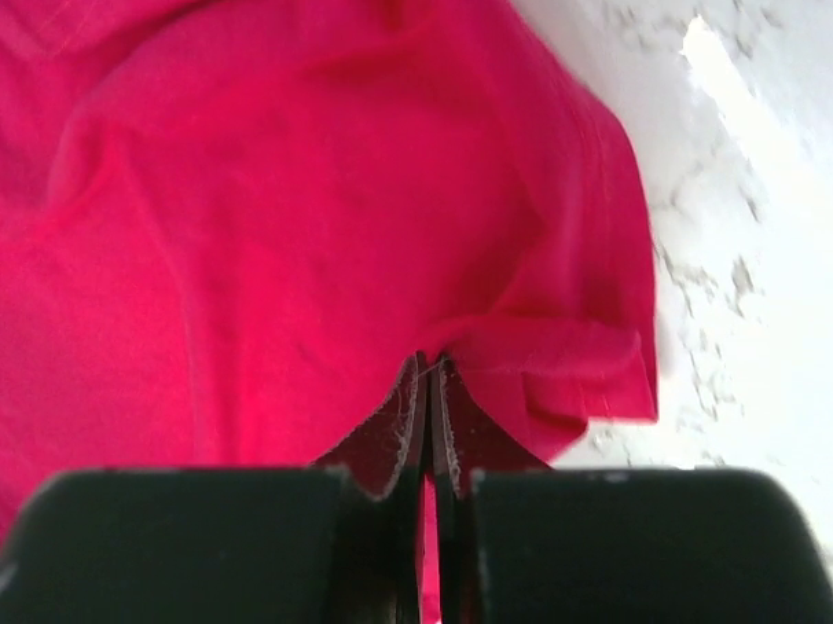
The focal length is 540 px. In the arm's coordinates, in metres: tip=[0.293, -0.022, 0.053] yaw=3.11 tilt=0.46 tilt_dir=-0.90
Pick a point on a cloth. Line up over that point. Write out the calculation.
Cloth: at (285, 177)
Where the gripper would land: (453, 327)
Gap right in the picture ≈ -0.063 m
Gap up in the picture ≈ 0.037 m
Picture right, in the arm's axes = (cos(yaw), sin(yaw)) = (cos(3.11), sin(3.11)) = (-1.000, 0.032)
Picture up, in the arm's axes = (-sin(yaw), cos(yaw)) = (-0.032, -1.000)
Move = gap right · picture right + gap up · picture up = -0.063 · (-1.000, 0.032) + 0.037 · (-0.032, -1.000) = (0.062, -0.039) m
Goal = tip + move = (0.293, -0.022) + (0.062, -0.039) = (0.355, -0.061) m
Length of the move = √(0.062² + (-0.039)²) = 0.073 m
Lined up before moving (within 0.02 m)? 0.073 ≥ 0.02, so no
